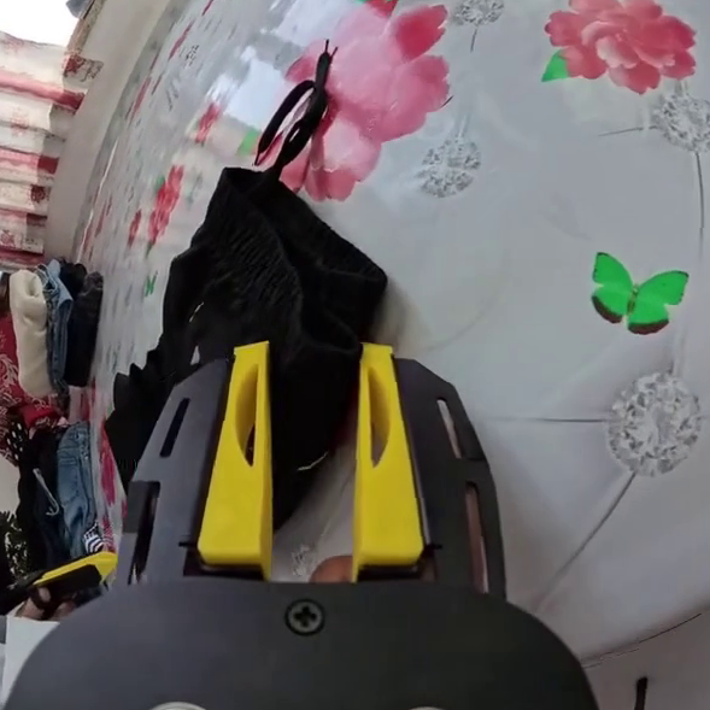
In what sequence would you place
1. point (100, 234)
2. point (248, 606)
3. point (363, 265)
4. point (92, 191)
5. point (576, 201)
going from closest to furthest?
1. point (248, 606)
2. point (576, 201)
3. point (363, 265)
4. point (100, 234)
5. point (92, 191)

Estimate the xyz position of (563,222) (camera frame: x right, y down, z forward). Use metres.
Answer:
(0.081, -0.049, 0.111)

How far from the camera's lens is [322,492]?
17.0cm

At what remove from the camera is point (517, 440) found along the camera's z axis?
0.116 m

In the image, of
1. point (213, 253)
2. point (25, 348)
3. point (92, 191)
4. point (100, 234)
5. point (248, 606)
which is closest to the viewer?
point (248, 606)

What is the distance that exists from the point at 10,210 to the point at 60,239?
0.358 metres

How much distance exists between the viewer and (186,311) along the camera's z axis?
0.240 m

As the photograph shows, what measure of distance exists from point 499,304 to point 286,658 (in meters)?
0.128

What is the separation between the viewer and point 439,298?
14.4 cm

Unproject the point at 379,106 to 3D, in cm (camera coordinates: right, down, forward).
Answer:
(2.0, -14.7, 17.1)

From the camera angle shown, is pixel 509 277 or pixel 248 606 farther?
pixel 509 277

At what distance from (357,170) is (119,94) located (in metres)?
1.701

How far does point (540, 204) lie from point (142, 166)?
30.16 inches

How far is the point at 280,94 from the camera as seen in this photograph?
244 millimetres

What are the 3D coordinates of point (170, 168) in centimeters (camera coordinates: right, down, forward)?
(-27.2, -29.2, 41.8)

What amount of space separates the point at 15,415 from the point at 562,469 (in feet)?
6.474

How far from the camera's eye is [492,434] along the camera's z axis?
12.3 cm

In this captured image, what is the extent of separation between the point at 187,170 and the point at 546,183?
0.424m

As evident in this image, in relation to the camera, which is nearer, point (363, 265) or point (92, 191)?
point (363, 265)

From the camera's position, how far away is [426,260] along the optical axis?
0.149 meters

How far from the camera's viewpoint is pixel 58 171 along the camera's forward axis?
1.070 meters

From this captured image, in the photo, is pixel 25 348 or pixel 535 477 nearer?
pixel 535 477

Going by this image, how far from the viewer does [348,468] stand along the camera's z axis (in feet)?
0.523
